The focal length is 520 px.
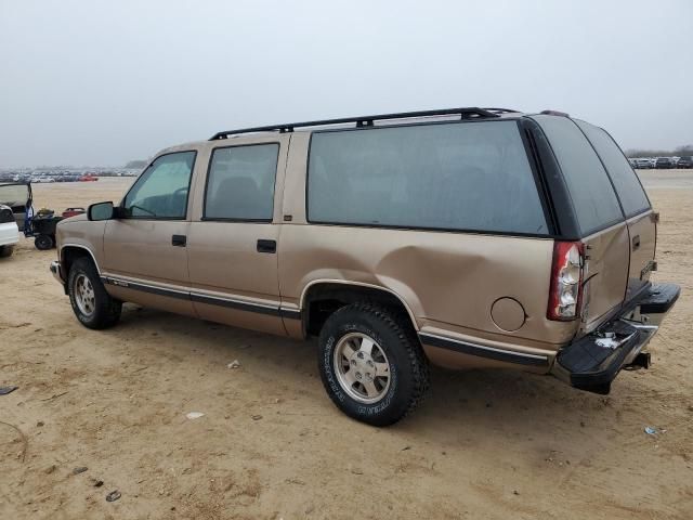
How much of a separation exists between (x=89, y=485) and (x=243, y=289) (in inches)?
64.2

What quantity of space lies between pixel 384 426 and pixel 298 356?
59.2 inches

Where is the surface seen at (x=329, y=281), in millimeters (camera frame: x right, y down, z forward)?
(-110, 139, 3436)

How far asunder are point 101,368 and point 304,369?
1.77 metres

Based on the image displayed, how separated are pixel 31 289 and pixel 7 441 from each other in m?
5.02

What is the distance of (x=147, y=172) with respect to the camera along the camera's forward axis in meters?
4.84

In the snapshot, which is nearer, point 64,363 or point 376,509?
point 376,509

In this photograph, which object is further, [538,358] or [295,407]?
[295,407]

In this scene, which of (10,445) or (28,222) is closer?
(10,445)

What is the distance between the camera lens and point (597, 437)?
3.29 metres

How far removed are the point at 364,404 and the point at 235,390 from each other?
116 centimetres

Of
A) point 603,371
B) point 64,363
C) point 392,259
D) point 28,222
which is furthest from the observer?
point 28,222

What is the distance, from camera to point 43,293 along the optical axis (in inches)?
293

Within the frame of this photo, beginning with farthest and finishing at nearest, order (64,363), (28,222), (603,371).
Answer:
(28,222), (64,363), (603,371)

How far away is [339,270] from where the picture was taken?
3.38 m

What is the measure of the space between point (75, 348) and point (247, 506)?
125 inches

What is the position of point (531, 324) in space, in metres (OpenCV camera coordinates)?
(0.94, 0.33, 2.67)

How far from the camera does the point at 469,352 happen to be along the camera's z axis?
292 cm

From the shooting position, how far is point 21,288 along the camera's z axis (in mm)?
7762

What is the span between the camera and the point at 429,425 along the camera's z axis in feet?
11.4

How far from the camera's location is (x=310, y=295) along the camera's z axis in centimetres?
366

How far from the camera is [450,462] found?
3055 millimetres

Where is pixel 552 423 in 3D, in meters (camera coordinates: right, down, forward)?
(1.37, 1.09, 3.48)
